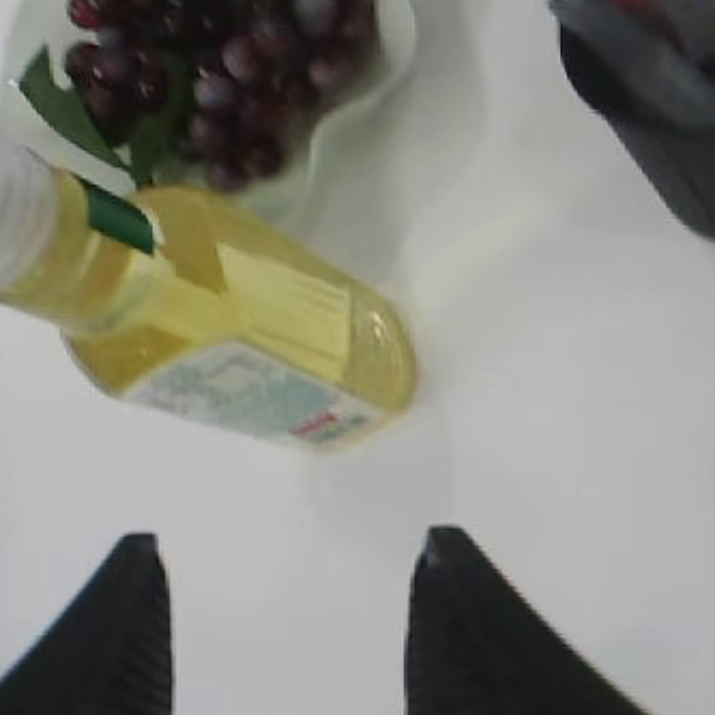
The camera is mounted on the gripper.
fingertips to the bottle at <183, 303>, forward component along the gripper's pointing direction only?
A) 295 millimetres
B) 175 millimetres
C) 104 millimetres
B)

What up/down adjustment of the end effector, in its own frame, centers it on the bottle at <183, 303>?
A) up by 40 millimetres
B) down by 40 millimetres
B)

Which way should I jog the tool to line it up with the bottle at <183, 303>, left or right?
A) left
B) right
A)

